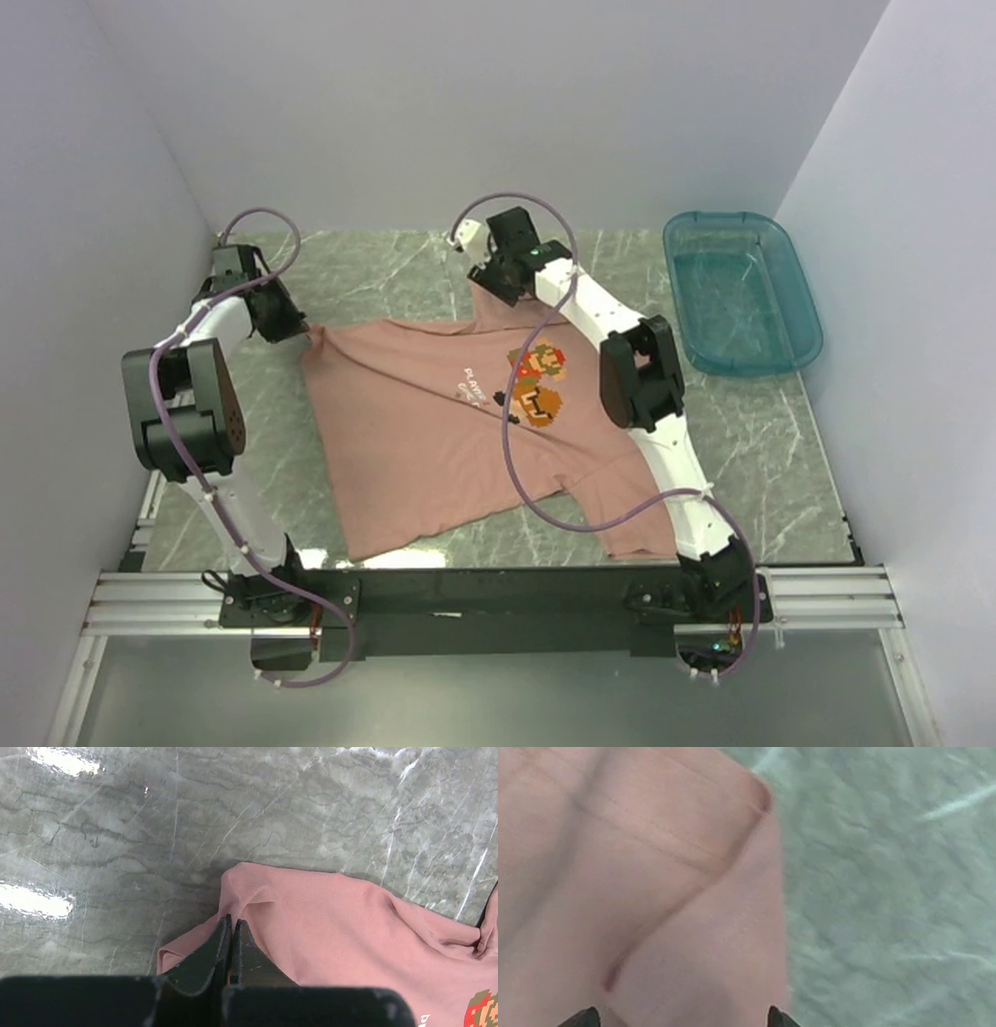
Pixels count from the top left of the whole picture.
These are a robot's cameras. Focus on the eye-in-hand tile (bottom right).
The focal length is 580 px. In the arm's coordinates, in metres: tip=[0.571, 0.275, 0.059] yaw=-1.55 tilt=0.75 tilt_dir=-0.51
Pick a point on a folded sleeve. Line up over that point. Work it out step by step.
Folded sleeve: at (588, 853)
Spot straight below the gripper: (635, 983)
Error right in the picture ≈ -0.014 m
Error up in the picture ≈ 0.041 m
Picture right, in the arm's axes = (cos(yaw), sin(yaw)) = (cos(-1.55), sin(-1.55)) = (0.021, -1.000)
Picture up, in the arm's axes = (-sin(yaw), cos(yaw)) = (1.000, 0.021)
Move = error right * picture right + error up * picture up = -0.014 * (0.021, -1.000) + 0.041 * (1.000, 0.021) = (0.041, 0.015) m
Goal = tip + move = (0.571, 0.275) + (0.041, 0.015) = (0.612, 0.290) m
Length of the move = sqrt(0.041^2 + 0.015^2) = 0.044 m
Lined up already (within 0.02 m)? 0.044 >= 0.02, so no
